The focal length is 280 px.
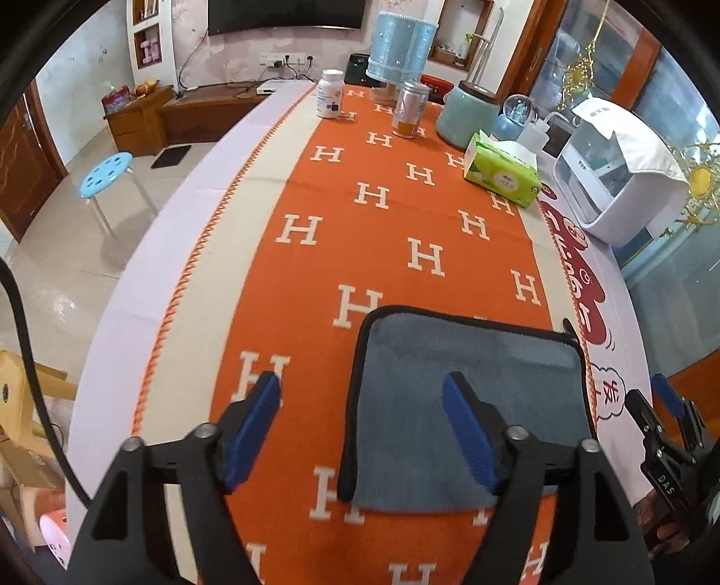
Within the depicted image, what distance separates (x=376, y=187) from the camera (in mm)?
365

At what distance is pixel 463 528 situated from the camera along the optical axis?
0.587 feet

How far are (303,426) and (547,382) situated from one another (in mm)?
261

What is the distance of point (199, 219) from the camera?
29.7cm

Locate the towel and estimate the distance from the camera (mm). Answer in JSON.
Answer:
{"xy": [409, 405], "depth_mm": 219}

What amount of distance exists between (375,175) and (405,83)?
0.21 m

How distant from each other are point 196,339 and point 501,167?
48.7 cm

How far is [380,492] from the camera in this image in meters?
0.17

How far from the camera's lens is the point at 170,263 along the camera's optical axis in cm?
26.2

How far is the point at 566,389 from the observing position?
0.812 feet

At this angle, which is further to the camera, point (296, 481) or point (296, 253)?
point (296, 253)

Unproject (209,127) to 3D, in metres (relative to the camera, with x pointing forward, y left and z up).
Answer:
(1.457, 1.055, 1.262)

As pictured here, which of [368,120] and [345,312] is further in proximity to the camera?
[368,120]

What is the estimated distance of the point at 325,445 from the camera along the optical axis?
20.7cm

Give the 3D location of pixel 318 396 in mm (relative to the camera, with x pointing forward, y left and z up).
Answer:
(226, 34, -78)

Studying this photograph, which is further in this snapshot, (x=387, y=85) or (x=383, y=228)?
(x=387, y=85)

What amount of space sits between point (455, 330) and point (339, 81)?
485 mm

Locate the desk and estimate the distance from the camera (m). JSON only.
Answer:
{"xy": [189, 288], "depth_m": 0.252}

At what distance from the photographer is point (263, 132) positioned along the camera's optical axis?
40.9 centimetres
